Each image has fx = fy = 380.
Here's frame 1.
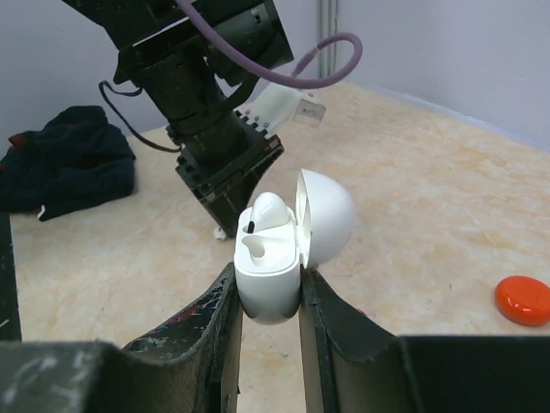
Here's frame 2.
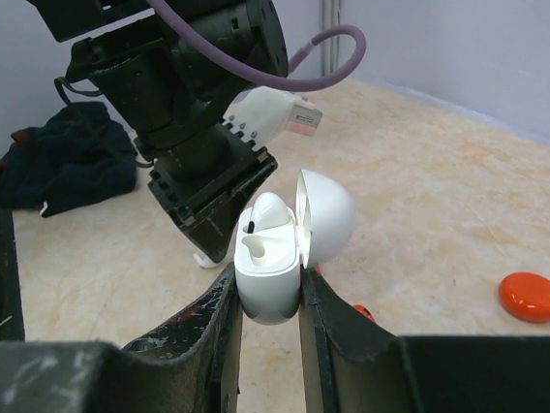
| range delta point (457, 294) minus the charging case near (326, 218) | 23.4 cm |
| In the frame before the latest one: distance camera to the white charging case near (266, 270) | 11.0 cm |
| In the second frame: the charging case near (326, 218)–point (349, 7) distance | 86.8 cm |
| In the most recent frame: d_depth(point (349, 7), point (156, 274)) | 44.5 cm |
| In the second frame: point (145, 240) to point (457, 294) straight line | 33.8 cm |
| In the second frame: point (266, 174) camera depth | 32.7 cm |
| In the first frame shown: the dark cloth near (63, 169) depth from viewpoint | 52.4 cm |
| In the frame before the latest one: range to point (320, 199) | 11.4 cm |
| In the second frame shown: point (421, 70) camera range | 73.5 cm |
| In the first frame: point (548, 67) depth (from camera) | 53.7 cm |
